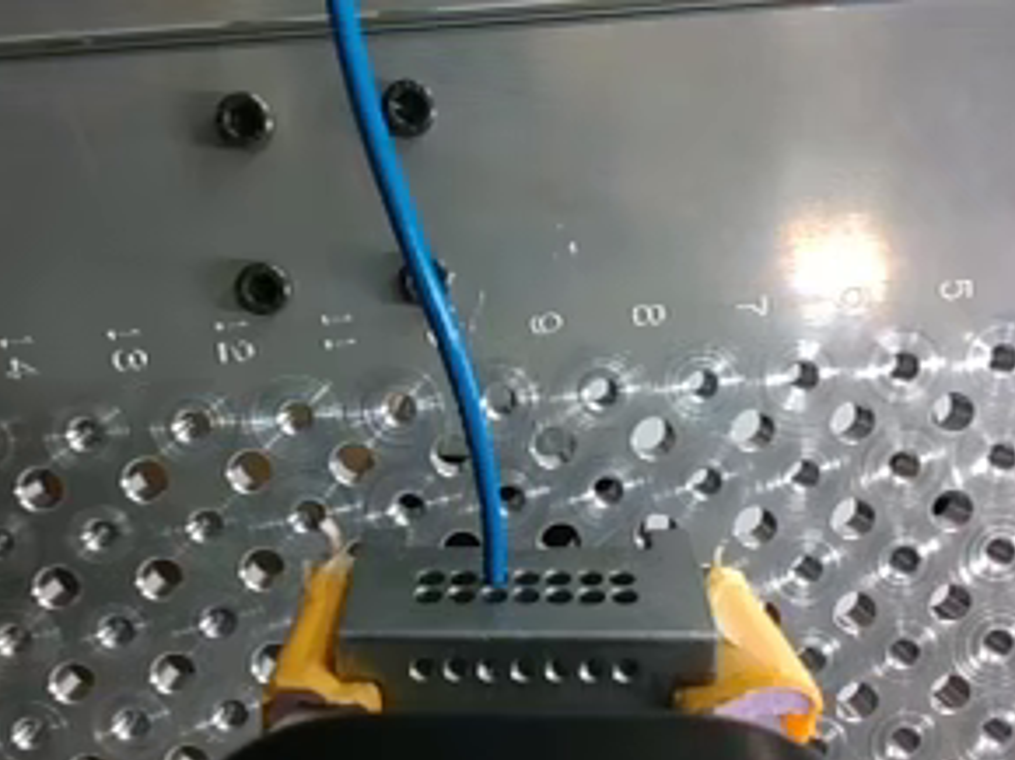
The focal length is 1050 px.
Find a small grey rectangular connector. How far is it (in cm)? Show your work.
Location: (575, 639)
Edges: (340, 629), (711, 620)
Span in the image = sqrt((711 - 340)**2 + (629 - 620)**2) = 371 px
Actual span ~ 4.0 cm
Depth = focal length * actual span / span in the image = 1050 * 4.0 / 371 = 11.3 cm
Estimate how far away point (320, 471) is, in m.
0.208
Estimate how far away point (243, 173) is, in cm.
19.6
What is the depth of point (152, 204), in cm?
19.6
